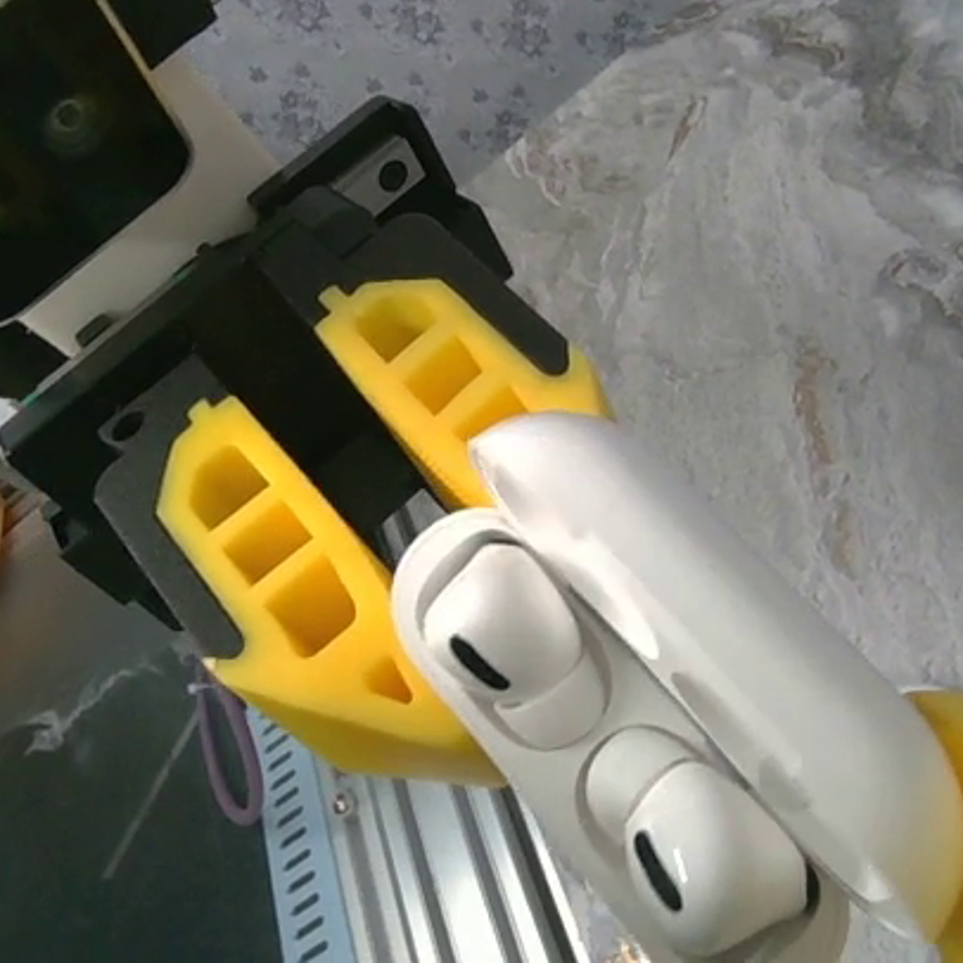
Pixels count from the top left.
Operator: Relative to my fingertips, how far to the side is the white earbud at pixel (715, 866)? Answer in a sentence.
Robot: The left/right displacement of the white earbud at pixel (715, 866) relative to the tool tip is 2.5 cm right.
